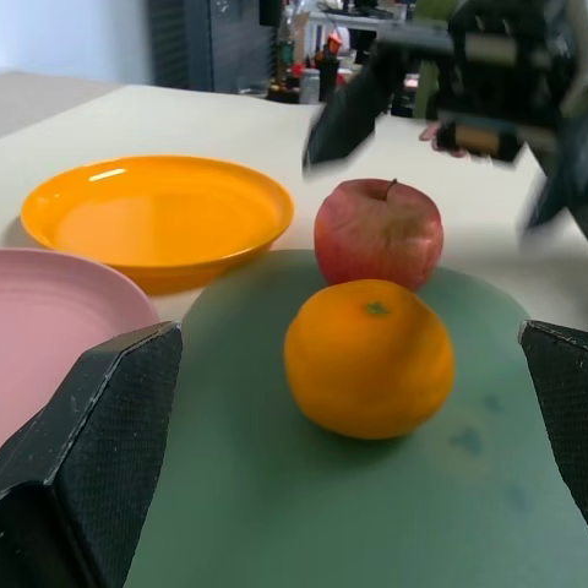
From what you can see, is the orange at (366, 359) too wide to fit between fingers opened to 10 cm?
nope
The orange at (366, 359) is the goal: which vertical direction on screen gets the apple there?
down
